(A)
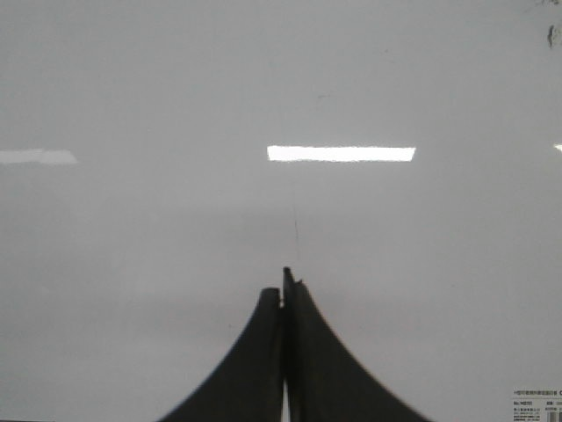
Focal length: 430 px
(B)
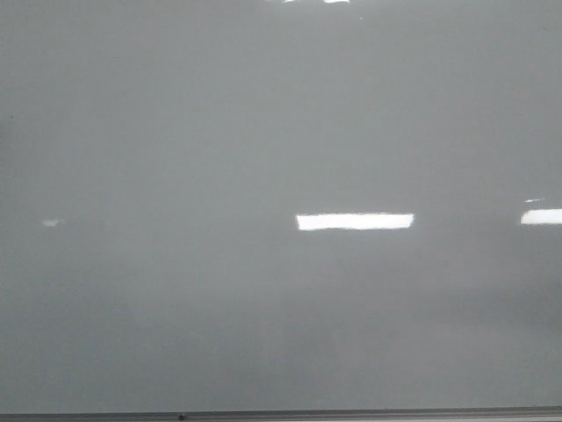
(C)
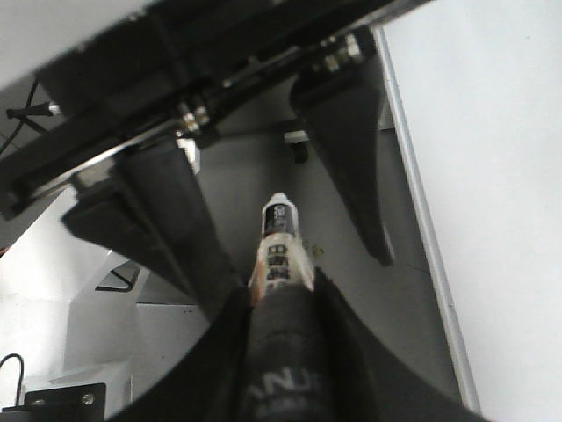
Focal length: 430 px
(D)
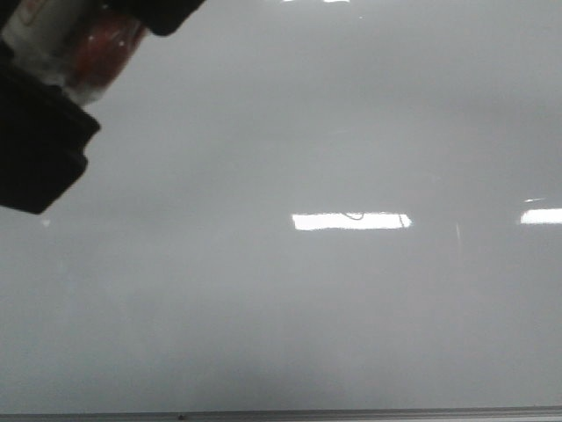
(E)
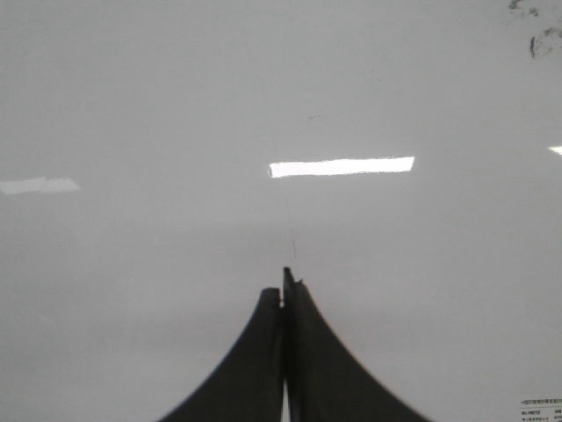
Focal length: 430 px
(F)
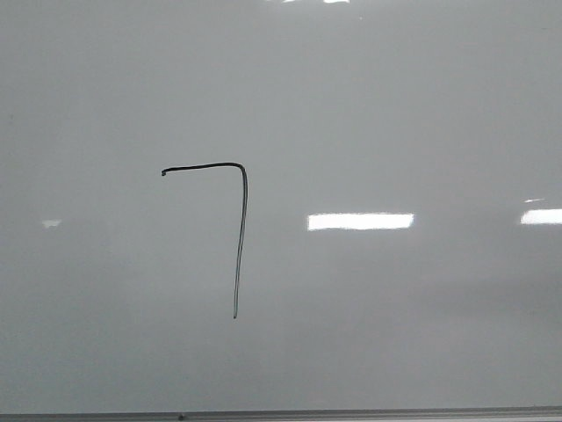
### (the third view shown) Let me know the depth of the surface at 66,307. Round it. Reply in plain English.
Judging by eye, the surface at 66,307 is 48 cm from the camera.

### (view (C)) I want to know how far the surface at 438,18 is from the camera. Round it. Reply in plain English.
The depth of the surface at 438,18 is 48 cm.

